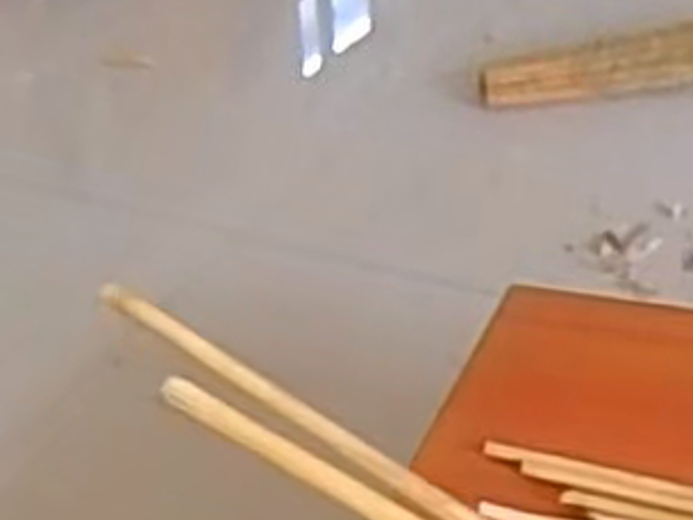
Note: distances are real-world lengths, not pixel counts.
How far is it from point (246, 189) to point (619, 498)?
1065mm

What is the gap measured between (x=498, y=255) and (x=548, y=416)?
0.542 meters

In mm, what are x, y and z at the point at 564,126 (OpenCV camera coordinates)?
(215, -133, 1545)

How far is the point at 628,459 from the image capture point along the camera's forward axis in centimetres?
83.6

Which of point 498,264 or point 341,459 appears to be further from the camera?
point 498,264

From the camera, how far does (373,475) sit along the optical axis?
0.405 m

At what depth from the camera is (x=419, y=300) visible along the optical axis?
4.558 feet

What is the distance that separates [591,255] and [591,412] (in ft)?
1.706

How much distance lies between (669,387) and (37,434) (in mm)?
590

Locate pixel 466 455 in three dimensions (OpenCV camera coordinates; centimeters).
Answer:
(6.3, 10.3, 83.3)

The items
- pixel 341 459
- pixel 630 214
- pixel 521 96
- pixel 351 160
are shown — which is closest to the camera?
pixel 341 459

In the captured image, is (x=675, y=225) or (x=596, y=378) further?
(x=675, y=225)

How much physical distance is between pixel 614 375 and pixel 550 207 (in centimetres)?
54.2

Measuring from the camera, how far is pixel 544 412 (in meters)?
0.870

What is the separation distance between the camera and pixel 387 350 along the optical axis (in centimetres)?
136.4

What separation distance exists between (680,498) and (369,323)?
61.3cm

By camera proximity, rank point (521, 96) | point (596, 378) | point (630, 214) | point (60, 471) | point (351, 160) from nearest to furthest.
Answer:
point (596, 378) < point (60, 471) < point (630, 214) < point (521, 96) < point (351, 160)

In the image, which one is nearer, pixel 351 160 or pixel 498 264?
pixel 498 264

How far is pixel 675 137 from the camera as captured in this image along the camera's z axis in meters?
1.510

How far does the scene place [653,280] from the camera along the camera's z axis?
4.421 ft

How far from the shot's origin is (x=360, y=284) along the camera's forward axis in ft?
4.651

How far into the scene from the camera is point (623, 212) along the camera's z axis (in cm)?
142.7

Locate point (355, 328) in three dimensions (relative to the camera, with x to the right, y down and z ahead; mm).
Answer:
(8, 60, 1385)
